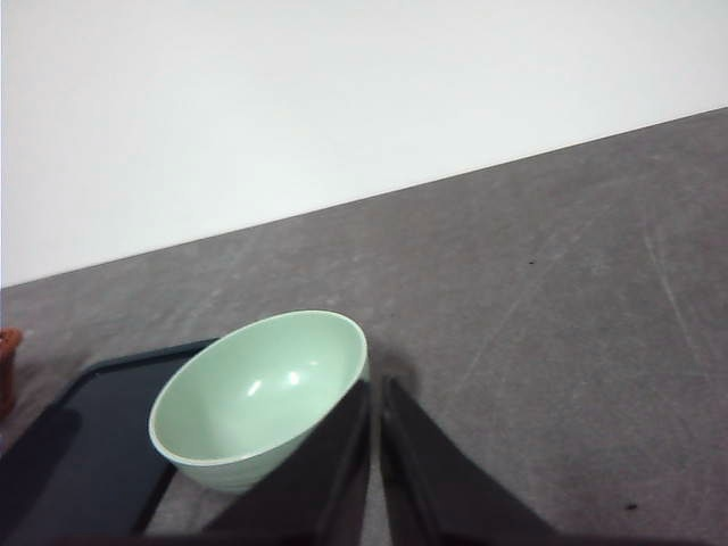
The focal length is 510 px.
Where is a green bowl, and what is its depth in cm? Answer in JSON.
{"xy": [236, 410], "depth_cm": 36.1}
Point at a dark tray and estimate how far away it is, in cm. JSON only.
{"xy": [84, 471], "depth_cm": 36.2}
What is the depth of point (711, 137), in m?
0.588
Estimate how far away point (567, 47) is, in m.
0.638
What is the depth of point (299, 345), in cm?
37.5
